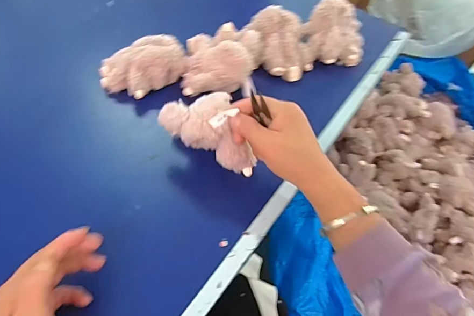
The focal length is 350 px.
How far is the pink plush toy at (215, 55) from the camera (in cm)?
54.7
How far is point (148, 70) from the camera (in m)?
0.513
